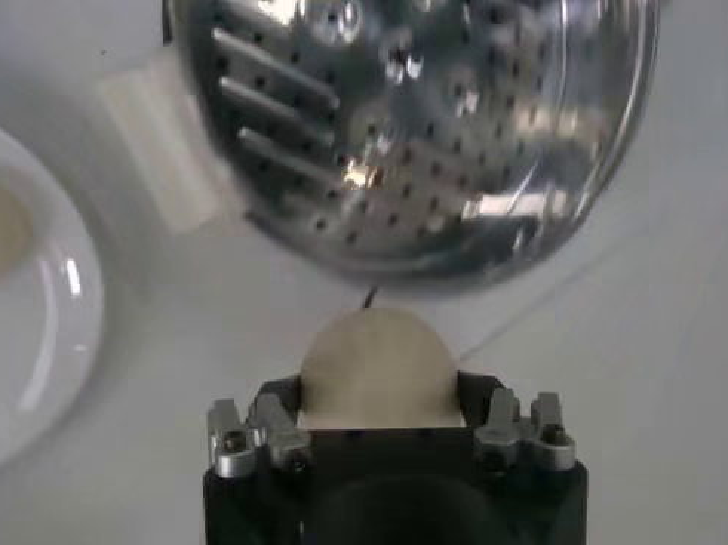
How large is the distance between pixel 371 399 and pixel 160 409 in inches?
13.34

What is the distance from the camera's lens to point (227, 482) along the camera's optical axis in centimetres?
14.0

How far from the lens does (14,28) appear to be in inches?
14.56

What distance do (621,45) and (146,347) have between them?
17.63 inches

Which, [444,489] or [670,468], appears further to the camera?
[670,468]

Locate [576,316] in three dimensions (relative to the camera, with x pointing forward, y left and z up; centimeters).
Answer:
(59.0, -25.7, -5.3)

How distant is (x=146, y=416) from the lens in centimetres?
47.3

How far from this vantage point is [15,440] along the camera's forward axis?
1.428 ft

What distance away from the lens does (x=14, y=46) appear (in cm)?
37.2

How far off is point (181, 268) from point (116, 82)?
0.534ft

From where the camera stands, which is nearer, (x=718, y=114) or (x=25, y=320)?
(x=25, y=320)

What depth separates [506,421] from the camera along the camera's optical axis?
0.162 metres

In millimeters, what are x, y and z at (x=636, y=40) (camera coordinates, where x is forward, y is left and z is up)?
(298, -167, 142)

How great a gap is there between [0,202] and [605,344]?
0.627 metres

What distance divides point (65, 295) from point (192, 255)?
0.107 meters

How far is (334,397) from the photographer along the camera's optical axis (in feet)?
0.707

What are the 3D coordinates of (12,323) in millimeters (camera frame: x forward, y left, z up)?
(406, 290, -42)

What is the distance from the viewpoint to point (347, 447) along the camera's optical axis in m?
0.155

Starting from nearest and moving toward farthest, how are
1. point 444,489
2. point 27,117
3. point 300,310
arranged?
1. point 444,489
2. point 27,117
3. point 300,310

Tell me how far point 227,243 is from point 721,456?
58.5 cm

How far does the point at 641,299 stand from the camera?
59.0cm

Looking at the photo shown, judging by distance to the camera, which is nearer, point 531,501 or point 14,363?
point 531,501

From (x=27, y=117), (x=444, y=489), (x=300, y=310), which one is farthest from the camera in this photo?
(x=300, y=310)
